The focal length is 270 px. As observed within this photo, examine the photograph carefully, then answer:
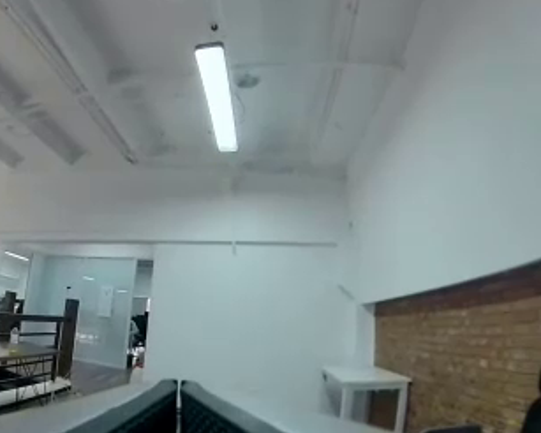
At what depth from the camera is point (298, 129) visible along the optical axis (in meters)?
3.036

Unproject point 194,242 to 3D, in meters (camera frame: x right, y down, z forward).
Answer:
(-0.899, 0.301, 3.113)

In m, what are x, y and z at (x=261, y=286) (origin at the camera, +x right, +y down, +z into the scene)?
(-0.078, 0.775, 2.967)

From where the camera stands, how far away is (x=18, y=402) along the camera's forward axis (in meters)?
1.435

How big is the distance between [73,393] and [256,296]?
263.1 cm

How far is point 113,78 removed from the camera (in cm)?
226.4

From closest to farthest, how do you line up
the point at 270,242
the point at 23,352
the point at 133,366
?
the point at 23,352
the point at 270,242
the point at 133,366

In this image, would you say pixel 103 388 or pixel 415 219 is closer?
pixel 415 219

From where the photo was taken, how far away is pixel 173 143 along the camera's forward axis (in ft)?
10.872

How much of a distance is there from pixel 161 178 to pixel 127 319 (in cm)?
289.2

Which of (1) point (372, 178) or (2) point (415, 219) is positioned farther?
(1) point (372, 178)

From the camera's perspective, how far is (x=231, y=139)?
8.107 feet

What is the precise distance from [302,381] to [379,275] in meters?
1.346

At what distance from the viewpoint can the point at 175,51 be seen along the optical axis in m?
2.153

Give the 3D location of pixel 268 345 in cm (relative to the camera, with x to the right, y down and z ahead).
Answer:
(3.9, 138.4, 272.4)

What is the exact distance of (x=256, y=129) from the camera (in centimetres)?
301.4

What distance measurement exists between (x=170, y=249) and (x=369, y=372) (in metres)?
2.524

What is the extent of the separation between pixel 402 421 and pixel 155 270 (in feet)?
9.600

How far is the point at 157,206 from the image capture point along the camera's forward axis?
10.721ft

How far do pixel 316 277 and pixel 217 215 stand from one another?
1371 millimetres

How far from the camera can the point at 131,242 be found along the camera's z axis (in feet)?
10.168

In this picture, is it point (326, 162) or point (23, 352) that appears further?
point (326, 162)

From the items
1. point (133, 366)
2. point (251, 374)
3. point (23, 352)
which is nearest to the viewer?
point (23, 352)
